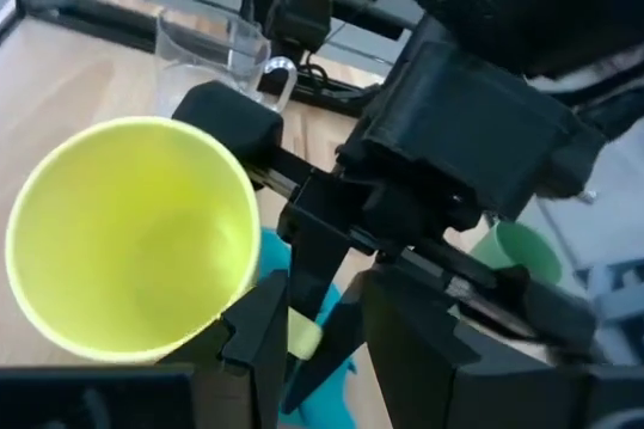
**Which side edge of the image, left or right, would the green cup near [511, 245] reach first if pushed sideways along the shortest route out?**
right

**If you read the photo like a line of Hebrew text, does the green cup near [511, 245] come before or after the middle?**
before

